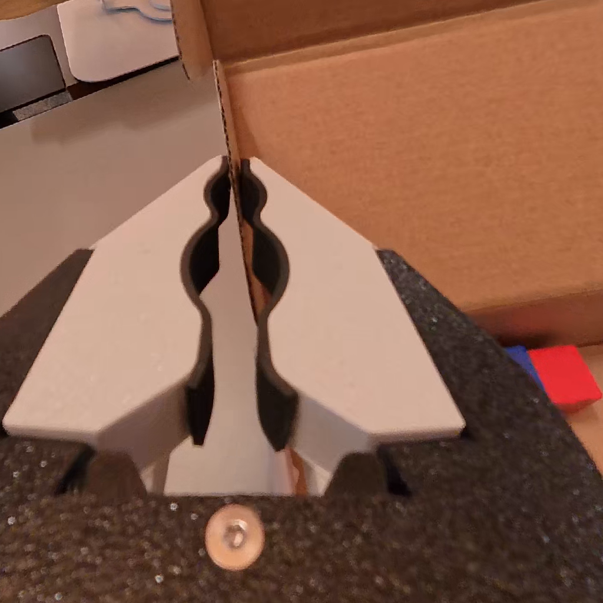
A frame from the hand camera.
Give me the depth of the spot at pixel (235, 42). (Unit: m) 0.153
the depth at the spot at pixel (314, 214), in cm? 10.7
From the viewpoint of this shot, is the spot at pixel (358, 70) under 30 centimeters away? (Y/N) Y
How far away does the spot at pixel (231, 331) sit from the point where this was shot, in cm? 23.6
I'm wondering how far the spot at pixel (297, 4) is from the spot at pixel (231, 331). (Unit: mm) 149
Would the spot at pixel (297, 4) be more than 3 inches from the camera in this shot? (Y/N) Y
